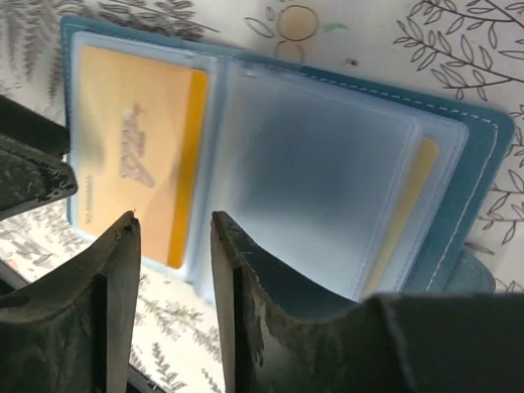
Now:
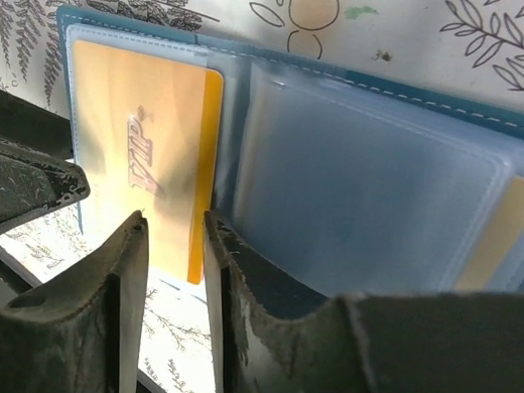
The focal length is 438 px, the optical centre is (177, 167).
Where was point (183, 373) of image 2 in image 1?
[167, 356]
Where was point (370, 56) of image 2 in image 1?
[341, 62]
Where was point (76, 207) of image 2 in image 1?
[65, 201]
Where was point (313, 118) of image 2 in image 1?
[297, 110]
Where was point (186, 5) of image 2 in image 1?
[191, 18]
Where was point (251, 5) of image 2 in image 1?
[246, 20]
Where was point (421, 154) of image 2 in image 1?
[380, 136]
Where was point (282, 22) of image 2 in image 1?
[272, 34]
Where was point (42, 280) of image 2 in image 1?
[28, 279]
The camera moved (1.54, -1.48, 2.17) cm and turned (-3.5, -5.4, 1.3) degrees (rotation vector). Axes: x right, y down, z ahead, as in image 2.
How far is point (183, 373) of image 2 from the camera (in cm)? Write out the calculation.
Same point in image 1: (167, 356)
Lens distortion: small
Without the rotation = (167, 356) rotated by (3.5, 5.4, -1.3) degrees = (212, 325)
Shift in y = 325 − 373 = -48 px
Pixels from centre = 325 − 167 = 158 px
Depth = (focal length × move down − pixels from centre × move ahead) ÷ shift = (438 × (-1.48) − 158 × 2.17) ÷ (-48) = (-648.24 − 342.86) ÷ (-48) = -991.1 ÷ (-48) = 20.6 cm
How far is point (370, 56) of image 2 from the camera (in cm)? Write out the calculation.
Same point in image 1: (341, 62)
Lens distortion: small
Without the rotation = (341, 62) rotated by (3.5, 5.4, -1.3) degrees = (390, 24)
Shift in y = 24 − 56 = -32 px
Pixels from centre = 24 − 167 = -143 px
Depth = (focal length × move down − pixels from centre × move ahead) ÷ shift = (438 × (-1.48) − (-143) × 2.17) ÷ (-32) = (-648.24 − (-310.31)) ÷ (-32) = -337.93 ÷ (-32) = 10.6 cm
